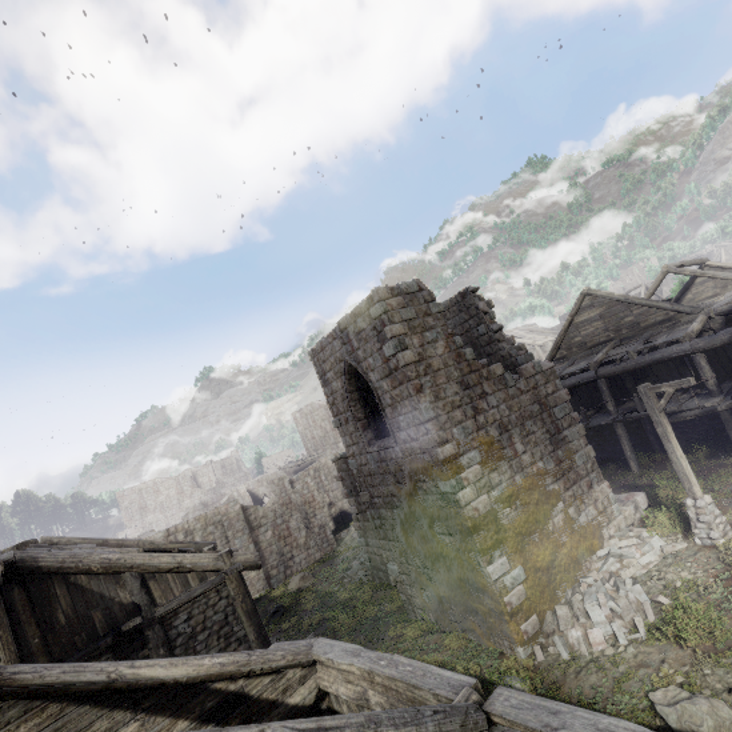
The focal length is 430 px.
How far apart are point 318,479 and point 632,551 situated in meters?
27.8

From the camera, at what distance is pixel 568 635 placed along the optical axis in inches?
428

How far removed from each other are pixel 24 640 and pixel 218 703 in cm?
700

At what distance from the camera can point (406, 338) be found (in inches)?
486

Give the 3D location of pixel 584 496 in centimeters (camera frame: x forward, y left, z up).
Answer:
(1369, -714, -428)

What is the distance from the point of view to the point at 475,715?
4679 millimetres

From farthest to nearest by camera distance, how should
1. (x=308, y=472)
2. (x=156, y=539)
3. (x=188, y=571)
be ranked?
(x=308, y=472)
(x=156, y=539)
(x=188, y=571)

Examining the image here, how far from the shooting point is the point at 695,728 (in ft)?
22.8

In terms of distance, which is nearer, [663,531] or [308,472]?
[663,531]

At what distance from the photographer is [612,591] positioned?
11.5 m

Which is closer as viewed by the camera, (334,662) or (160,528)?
(334,662)

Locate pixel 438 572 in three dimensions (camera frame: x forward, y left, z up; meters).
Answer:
(13.46, -2.30, -6.55)

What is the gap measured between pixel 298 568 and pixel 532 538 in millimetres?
21737

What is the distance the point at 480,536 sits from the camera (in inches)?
453

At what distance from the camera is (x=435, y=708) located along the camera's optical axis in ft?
15.0

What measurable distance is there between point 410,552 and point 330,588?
10.8 metres

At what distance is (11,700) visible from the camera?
620 centimetres

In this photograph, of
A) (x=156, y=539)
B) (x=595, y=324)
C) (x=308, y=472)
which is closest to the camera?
(x=595, y=324)

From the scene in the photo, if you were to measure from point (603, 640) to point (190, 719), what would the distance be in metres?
9.24

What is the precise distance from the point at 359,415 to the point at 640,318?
15.0 metres

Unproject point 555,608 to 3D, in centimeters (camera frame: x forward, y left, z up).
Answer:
(1163, -523, -670)

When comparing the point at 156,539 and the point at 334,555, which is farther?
the point at 334,555

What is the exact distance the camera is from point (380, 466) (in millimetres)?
14835
